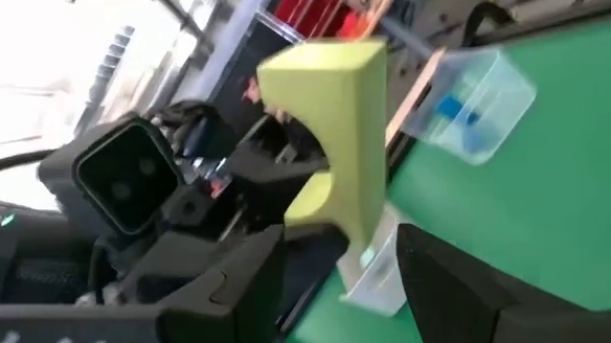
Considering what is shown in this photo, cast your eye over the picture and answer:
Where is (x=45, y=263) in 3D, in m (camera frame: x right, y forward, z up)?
(-0.139, 0.178, -0.049)

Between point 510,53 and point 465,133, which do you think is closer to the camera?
point 465,133

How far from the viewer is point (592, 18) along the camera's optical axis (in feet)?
1.326

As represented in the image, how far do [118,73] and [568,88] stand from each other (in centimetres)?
407.9

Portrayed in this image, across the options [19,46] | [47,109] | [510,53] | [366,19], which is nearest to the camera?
[510,53]

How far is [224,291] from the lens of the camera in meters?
0.063

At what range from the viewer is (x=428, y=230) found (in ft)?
1.590

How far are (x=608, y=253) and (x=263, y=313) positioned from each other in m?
0.322

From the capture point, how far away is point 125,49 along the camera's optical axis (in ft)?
11.756

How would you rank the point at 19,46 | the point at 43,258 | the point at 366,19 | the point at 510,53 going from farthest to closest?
the point at 19,46
the point at 366,19
the point at 510,53
the point at 43,258

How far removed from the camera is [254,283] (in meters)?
0.068

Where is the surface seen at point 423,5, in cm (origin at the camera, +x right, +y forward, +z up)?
(117.0, 337.8, 164.5)

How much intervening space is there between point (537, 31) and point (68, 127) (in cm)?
418.9

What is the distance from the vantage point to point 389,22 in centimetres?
247.7

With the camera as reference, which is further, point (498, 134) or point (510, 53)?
point (510, 53)

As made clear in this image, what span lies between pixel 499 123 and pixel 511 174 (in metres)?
0.071

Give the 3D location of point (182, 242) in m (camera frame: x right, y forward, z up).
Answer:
(-0.050, 0.138, -0.029)

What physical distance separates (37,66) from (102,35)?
68.9 centimetres

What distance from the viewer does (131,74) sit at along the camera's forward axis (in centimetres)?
366.0

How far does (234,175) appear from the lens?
0.167 m

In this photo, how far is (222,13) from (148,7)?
0.766 meters

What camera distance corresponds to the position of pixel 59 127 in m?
3.540

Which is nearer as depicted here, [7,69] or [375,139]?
[375,139]
